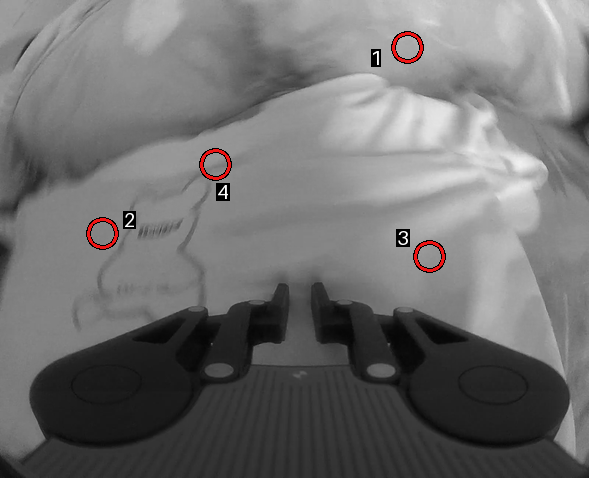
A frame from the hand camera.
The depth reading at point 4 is 10.4 inches.
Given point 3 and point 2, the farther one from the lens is point 2.
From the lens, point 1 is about 7.8 inches away.
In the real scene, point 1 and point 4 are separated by 8.7 inches, point to point.
